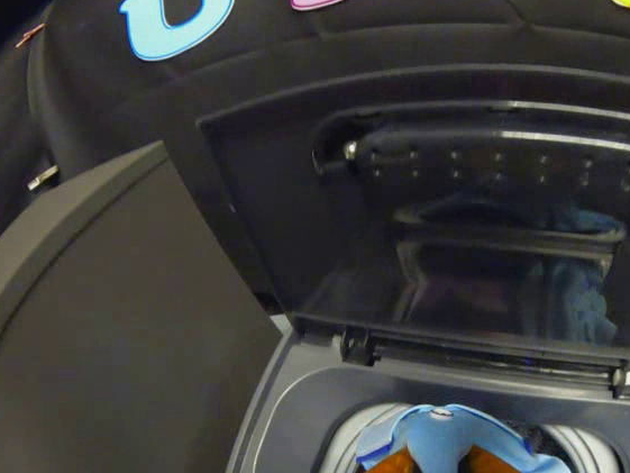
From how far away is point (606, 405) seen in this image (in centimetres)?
19.9

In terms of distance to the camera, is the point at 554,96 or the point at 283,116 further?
the point at 283,116

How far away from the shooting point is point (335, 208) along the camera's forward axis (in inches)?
9.78

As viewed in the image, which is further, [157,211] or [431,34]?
[431,34]

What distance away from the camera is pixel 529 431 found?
0.263 m

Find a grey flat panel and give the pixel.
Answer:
[111, 364]

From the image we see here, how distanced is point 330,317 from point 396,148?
0.677 ft

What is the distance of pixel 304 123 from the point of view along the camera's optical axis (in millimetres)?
215

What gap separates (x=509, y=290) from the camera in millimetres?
220

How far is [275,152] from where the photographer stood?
0.787ft

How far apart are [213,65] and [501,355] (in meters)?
0.839

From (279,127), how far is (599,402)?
0.355m

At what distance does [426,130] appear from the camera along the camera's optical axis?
0.595ft

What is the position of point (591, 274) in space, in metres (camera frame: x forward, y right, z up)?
(0.177, 0.170, -0.023)

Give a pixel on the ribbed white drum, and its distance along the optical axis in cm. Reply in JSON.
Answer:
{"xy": [605, 460], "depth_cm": 19.9}

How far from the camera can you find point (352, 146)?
0.210 m

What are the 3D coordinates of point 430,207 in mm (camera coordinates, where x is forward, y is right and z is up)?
(210, 68, 21)

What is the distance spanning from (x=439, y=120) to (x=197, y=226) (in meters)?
0.217

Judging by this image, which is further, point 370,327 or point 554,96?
point 370,327
